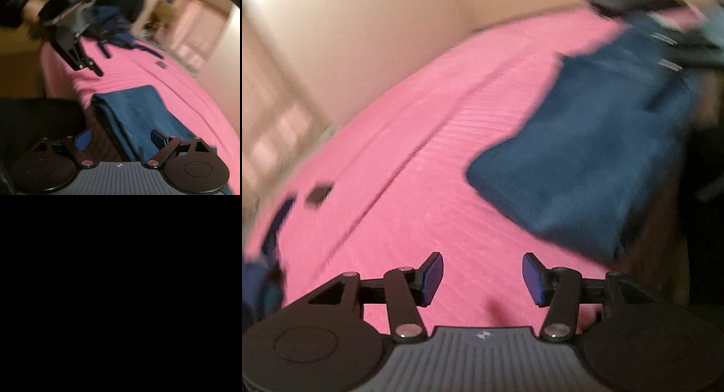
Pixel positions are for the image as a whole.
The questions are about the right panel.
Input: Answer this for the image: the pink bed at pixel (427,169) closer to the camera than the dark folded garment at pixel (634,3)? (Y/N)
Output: Y
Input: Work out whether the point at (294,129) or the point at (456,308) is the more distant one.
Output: I'd go with the point at (294,129).
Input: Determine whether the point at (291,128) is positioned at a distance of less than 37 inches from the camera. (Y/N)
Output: N
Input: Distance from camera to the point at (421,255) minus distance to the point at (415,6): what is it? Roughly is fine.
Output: About -38 inches.
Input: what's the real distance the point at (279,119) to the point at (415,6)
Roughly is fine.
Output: ~52 inches
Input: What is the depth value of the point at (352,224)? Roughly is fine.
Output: Somewhere near 16 inches.
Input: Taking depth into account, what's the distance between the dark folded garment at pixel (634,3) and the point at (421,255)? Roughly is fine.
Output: The distance is about 35 inches.
